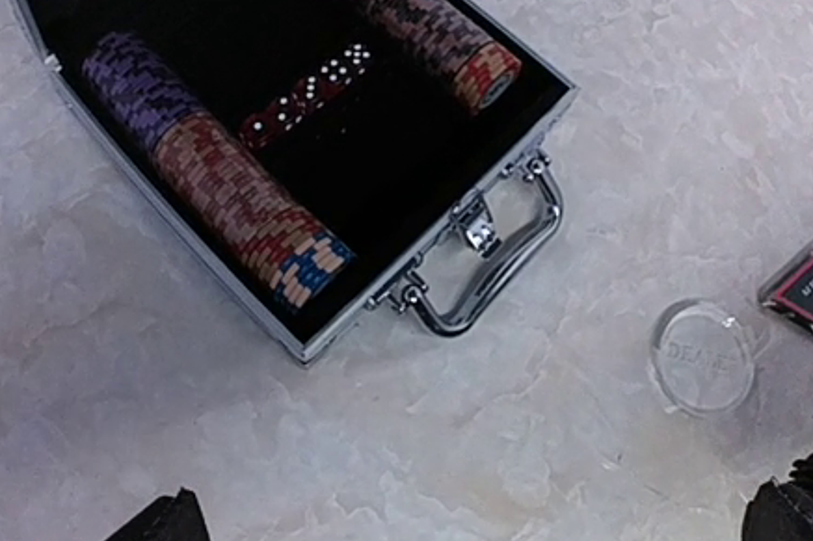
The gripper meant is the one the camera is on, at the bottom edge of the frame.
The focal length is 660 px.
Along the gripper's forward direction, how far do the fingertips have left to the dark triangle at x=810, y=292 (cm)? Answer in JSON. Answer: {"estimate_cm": 23.8}
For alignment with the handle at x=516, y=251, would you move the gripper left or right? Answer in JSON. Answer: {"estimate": "right"}
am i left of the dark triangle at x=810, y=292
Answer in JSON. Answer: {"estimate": true}
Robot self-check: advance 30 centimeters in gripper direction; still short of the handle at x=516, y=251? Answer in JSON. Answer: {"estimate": false}
